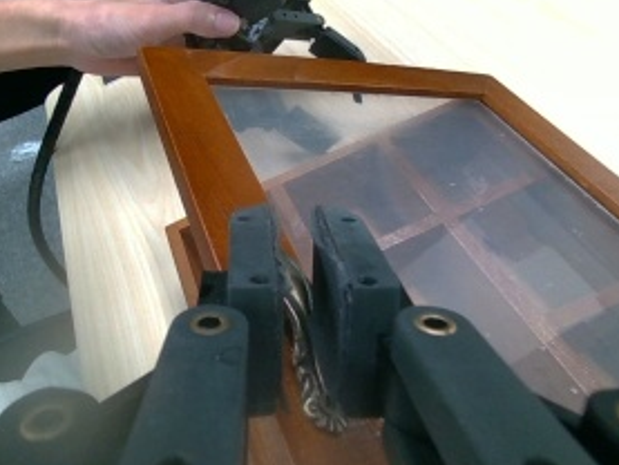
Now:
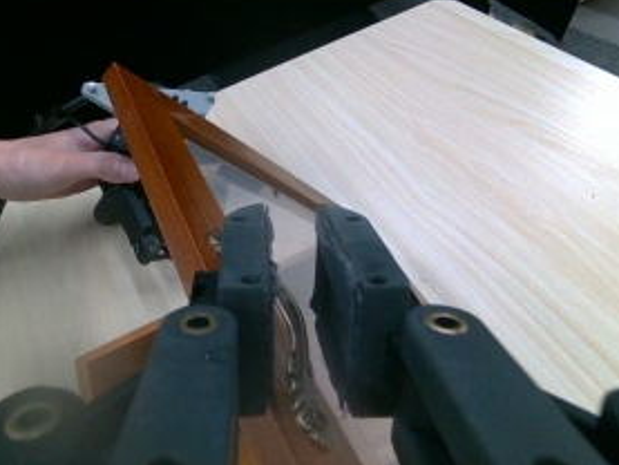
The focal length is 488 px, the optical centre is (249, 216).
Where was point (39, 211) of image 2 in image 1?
[111, 101]
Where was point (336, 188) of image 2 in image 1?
[448, 66]
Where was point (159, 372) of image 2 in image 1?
on the gripper
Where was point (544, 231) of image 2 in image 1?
out of view
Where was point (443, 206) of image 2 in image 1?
[584, 79]
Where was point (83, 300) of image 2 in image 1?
[165, 183]
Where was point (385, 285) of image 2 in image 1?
on the gripper
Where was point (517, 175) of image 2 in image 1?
out of view
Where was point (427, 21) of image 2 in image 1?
out of view
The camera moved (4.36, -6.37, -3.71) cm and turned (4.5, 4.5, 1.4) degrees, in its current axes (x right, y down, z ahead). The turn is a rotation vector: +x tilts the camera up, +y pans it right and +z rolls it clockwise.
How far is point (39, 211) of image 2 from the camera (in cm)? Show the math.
In image 1: (111, 101)
Lens distortion: small
Without the rotation = (111, 101) rotated by (-4.5, -4.5, -1.4) degrees = (69, 142)
Parallax in y = 142 − 211 = -69 px
Pixels from centre = 142 − 216 = -74 px
Depth = (focal length × move down − pixels from centre × move ahead) ÷ parallax = (488 × (-6.37) − (-74) × (-3.71)) ÷ (-69) = (-3108.56 − 274.54) ÷ (-69) = -3383.1 ÷ (-69) = 49.0 cm
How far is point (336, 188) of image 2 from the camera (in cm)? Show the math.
In image 1: (448, 66)
Lens distortion: small
Without the rotation = (448, 66) rotated by (-4.5, -4.5, -1.4) degrees = (398, 106)
Parallax in y = 106 − 188 = -82 px
Pixels from centre = 106 − 216 = -110 px
Depth = (focal length × move down − pixels from centre × move ahead) ÷ parallax = (488 × (-6.37) − (-110) × (-3.71)) ÷ (-82) = (-3108.56 − 408.1) ÷ (-82) = -3516.66 ÷ (-82) = 42.9 cm
